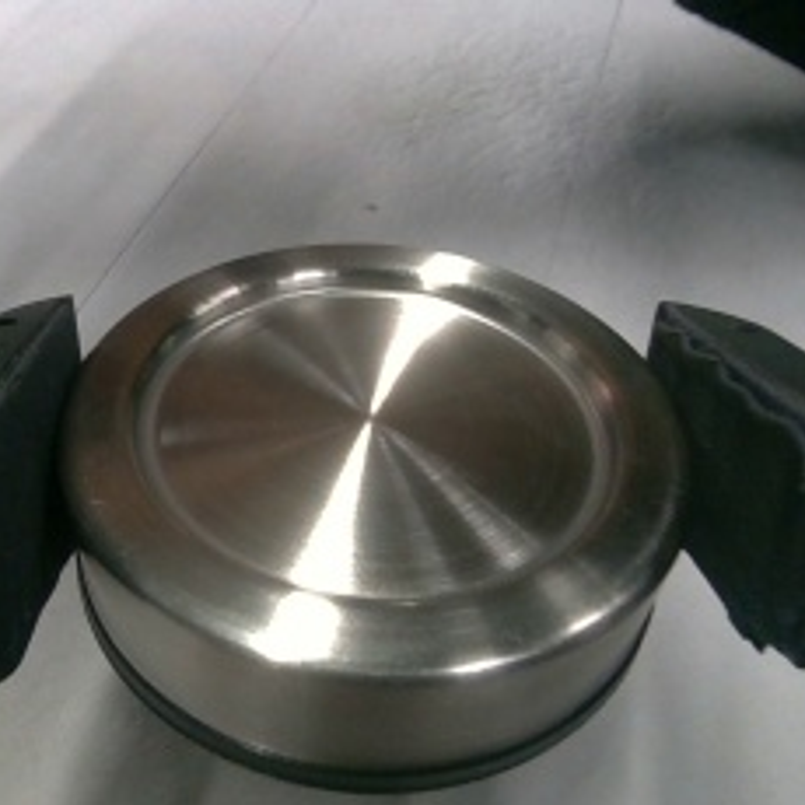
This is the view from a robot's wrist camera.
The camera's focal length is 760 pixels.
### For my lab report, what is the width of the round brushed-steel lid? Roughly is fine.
67 millimeters.

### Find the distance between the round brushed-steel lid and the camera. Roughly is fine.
86 millimeters.

